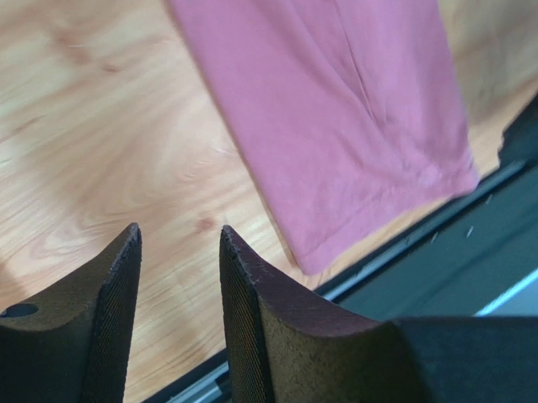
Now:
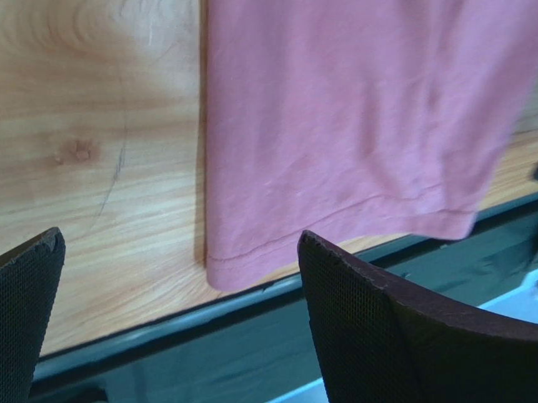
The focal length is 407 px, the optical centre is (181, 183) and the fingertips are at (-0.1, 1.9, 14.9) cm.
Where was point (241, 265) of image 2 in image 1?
[316, 255]
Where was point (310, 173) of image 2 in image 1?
[331, 190]
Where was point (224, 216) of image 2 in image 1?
[291, 230]
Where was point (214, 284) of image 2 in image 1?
[306, 273]
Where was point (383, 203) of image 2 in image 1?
[397, 188]
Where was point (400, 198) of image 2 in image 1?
[402, 181]
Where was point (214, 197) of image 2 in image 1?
[281, 222]
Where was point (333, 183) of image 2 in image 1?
[351, 189]
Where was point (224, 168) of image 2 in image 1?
[277, 205]
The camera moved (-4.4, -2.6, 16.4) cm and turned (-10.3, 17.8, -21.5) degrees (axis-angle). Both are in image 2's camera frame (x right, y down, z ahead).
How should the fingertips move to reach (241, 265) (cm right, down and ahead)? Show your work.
Same point in image 1: (316, 255)
Lens distortion: small
Corrected for the turn = (316, 255) rotated by (10.3, -17.8, 21.5) degrees = (166, 199)
Shift in x = 166 - 241 = -75 px
Pixels from centre = 166 - 181 = -15 px
Depth = (focal length * move right - pixels from centre * move ahead) / shift = (407 * (-4.4) - (-15) * 16.4) / (-75) = (-1790.8 - (-246)) / (-75) = -1544.8 / (-75) = 20.6 cm
Right of the camera = (x - centre x) * depth / focal length = (241 - 181) * 20.6 / 407 = 3.0 cm
Down from the camera = (y - centre y) * depth / focal length = (265 - 183) * 20.6 / 407 = 4.2 cm
Offset = (right, down, depth) - fingertips = (3.0, 4.2, 20.6) - (-0.1, 1.9, 14.9) = (3.1, 2.3, 5.7) cm
If I closed now, would that point be between the fingertips? no
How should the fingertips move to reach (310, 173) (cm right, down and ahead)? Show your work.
Same point in image 1: (331, 190)
Lens distortion: small
Corrected for the turn = (331, 190) rotated by (10.3, -17.8, 21.5) degrees = (202, 148)
Shift in x = 202 - 310 = -108 px
Pixels from centre = 202 - 181 = 21 px
Depth = (focal length * move right - pixels from centre * move ahead) / shift = (407 * (-4.4) - 21 * 16.4) / (-108) = (-1790.8 - 344.4) / (-108) = -2135.2 / (-108) = 19.8 cm
Right of the camera = (x - centre x) * depth / focal length = (310 - 181) * 19.8 / 407 = 6.3 cm
Down from the camera = (y - centre y) * depth / focal length = (173 - 183) * 19.8 / 407 = -0.5 cm
Offset = (right, down, depth) - fingertips = (6.3, -0.5, 19.8) - (-0.1, 1.9, 14.9) = (6.4, -2.4, 4.9) cm
If I closed now, would that point be between the fingertips? no
